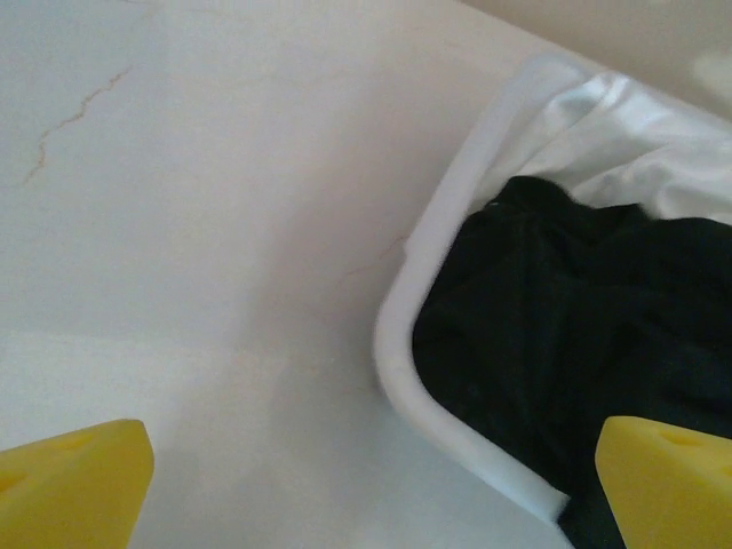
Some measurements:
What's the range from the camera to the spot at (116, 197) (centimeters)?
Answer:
Somewhere near 25.2 centimeters.
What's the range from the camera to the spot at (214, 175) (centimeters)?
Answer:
Somewhere near 28.0 centimeters.
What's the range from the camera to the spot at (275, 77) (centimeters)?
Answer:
Somewhere near 32.8 centimeters.
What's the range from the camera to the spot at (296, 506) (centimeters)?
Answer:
Somewhere near 22.9 centimeters.
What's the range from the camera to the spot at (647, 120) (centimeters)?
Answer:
Somewhere near 28.3 centimeters.
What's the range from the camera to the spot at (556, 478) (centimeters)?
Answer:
Somewhere near 16.8 centimeters.
